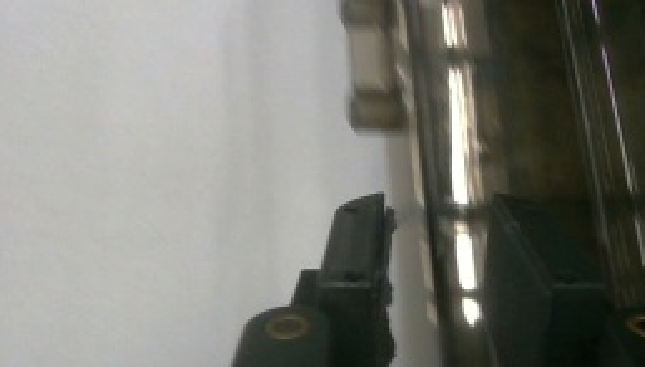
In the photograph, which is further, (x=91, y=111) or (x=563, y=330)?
(x=91, y=111)

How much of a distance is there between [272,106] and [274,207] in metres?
0.038

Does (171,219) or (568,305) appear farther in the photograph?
(171,219)

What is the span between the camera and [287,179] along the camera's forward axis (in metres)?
0.202

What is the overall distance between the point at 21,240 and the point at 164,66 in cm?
7.6

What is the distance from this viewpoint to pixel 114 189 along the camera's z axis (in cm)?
19.6

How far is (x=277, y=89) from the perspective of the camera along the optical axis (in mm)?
210

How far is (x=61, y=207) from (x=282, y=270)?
77 mm

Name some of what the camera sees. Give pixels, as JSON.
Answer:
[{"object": "small clear handle", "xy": [375, 56]}]

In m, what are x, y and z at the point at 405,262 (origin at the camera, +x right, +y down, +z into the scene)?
(0.031, 0.029, 0.198)

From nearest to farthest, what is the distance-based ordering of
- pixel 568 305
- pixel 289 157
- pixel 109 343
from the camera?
pixel 568 305
pixel 109 343
pixel 289 157

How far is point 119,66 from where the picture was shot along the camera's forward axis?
0.680 ft

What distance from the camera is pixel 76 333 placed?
18.4cm

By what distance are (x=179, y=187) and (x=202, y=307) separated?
43 millimetres

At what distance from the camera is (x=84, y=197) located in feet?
0.639

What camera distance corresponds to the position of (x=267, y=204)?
0.653 feet

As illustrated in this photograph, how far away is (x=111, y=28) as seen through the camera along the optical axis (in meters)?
0.210

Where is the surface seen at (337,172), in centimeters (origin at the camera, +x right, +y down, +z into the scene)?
(0.6, -0.4, 20.4)
